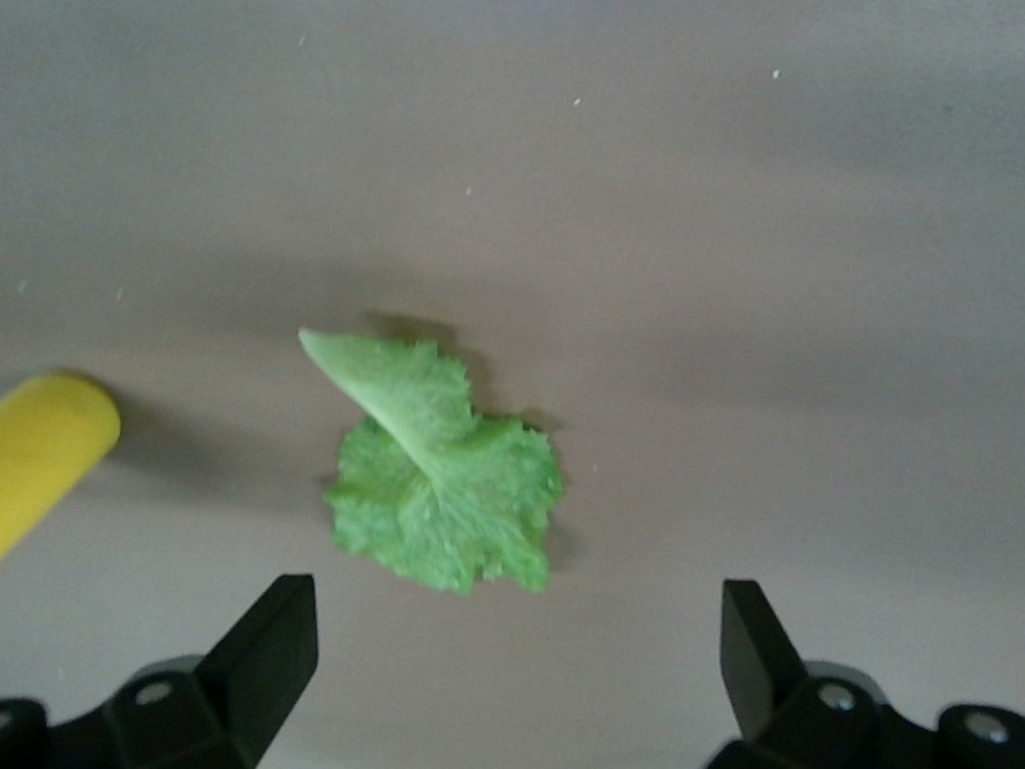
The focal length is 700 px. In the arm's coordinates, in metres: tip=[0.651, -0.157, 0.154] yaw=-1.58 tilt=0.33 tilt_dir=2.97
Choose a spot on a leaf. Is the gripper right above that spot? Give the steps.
Leaf: at (445, 492)
Spot straight below the gripper: (560, 327)
Error right in the picture ≈ -0.054 m
Error up in the picture ≈ -0.078 m
Picture right, in the arm's axes = (cos(yaw), sin(yaw)) = (cos(-1.58), sin(-1.58)) = (-0.009, -1.000)
Picture up, in the arm's axes = (-sin(yaw), cos(yaw)) = (1.000, -0.009)
Move = error right × picture right + error up × picture up = -0.054 × (-0.009, -1.000) + (-0.078) × (1.000, -0.009) = (-0.078, 0.055) m
New position = tip + move = (0.651, -0.157) + (-0.078, 0.055) = (0.573, -0.102) m
Length of the move = √((-0.078)² + 0.055²) = 0.095 m
Lined up (within 0.02 m)? 0.095 ≥ 0.02, so no
